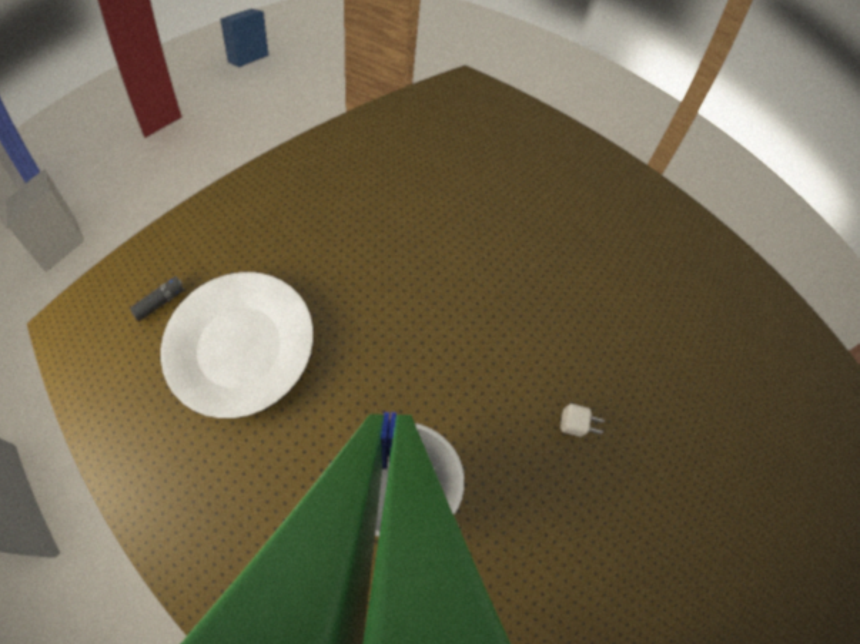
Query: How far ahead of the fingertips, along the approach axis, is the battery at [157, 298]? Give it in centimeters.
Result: 27.1
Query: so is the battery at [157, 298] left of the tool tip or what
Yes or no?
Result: Yes
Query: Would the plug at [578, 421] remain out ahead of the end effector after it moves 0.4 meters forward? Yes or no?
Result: No
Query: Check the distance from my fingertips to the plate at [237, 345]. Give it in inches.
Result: 12.7
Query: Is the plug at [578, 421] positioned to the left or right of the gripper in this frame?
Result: right
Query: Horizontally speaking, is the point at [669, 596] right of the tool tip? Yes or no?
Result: Yes
